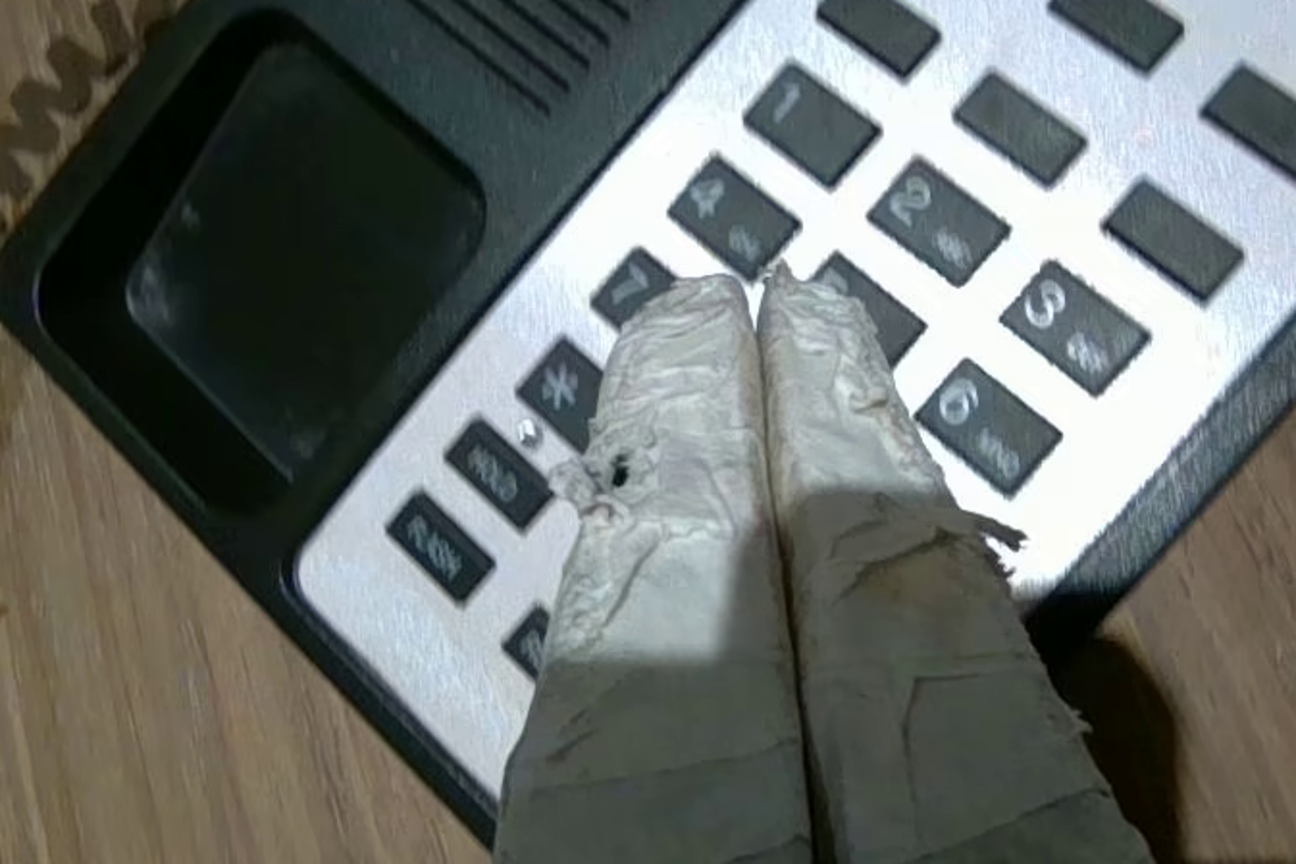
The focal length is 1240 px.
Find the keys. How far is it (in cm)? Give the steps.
Position in the image: (948, 216)
Opposite edges: (890, 186), (985, 258)
Apparent size = sqrt((985 - 890)^2 + (258 - 186)^2) = 119 px
Actual size: about 1.5 cm
Distance = focal length * actual size / apparent size = 1240 * 1.5 / 119 = 15.6 cm
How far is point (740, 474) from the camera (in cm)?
9.2
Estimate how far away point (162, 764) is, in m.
0.199
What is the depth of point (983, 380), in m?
0.148
